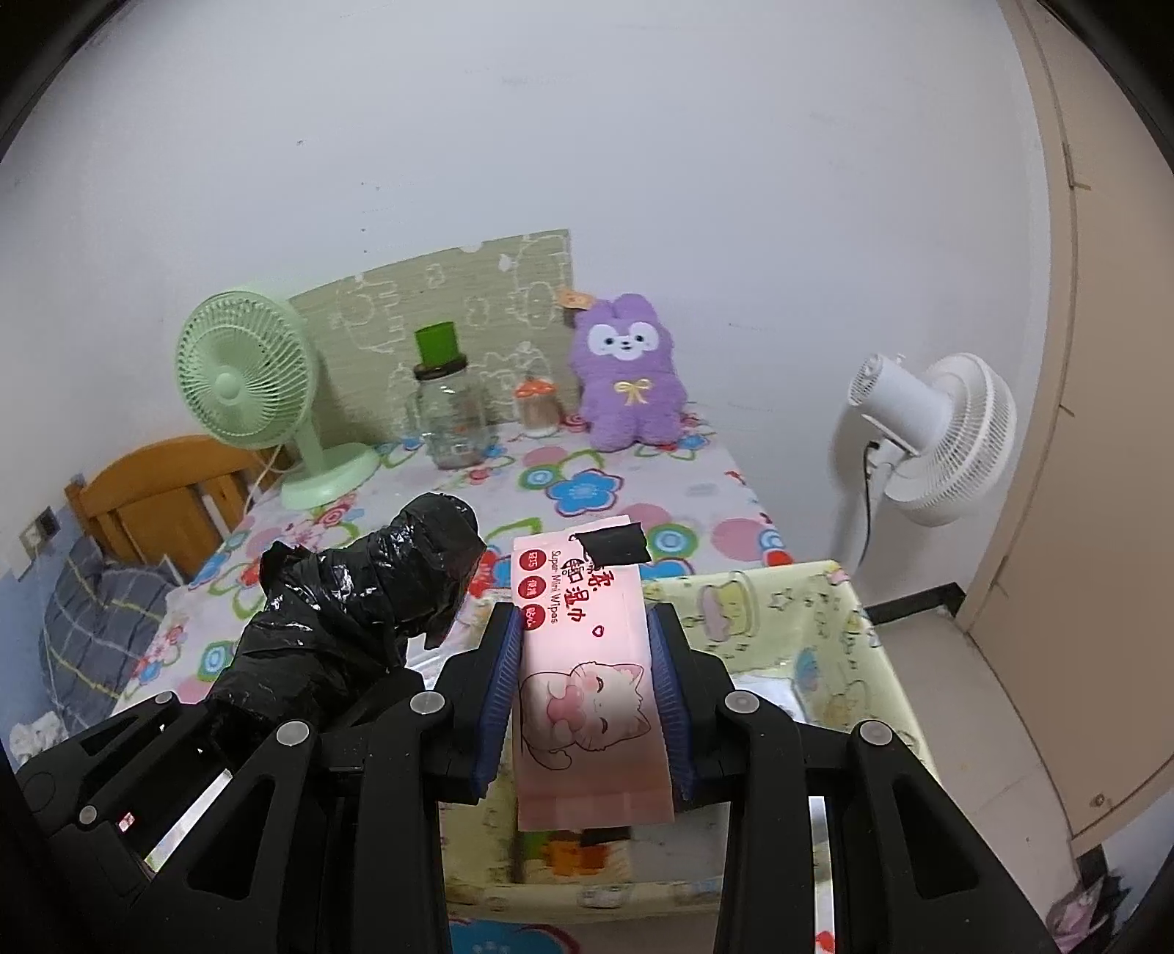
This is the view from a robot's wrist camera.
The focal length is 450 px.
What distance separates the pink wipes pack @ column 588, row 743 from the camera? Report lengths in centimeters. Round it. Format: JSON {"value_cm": 10}
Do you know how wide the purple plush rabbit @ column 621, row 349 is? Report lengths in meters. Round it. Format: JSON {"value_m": 0.12}
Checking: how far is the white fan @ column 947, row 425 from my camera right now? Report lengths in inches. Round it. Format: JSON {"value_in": 19}
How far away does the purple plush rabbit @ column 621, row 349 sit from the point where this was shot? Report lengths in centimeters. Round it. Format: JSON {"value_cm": 55}
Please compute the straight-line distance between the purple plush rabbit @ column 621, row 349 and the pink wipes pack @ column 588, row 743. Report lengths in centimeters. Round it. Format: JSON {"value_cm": 51}
